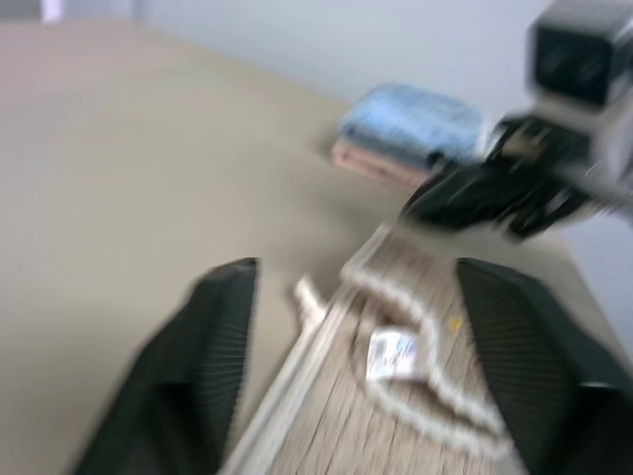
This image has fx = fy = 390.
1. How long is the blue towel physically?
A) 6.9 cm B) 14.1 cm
B
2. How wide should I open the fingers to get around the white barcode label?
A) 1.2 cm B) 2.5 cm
B
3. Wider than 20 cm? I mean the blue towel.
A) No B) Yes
A
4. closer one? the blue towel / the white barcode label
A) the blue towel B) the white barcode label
B
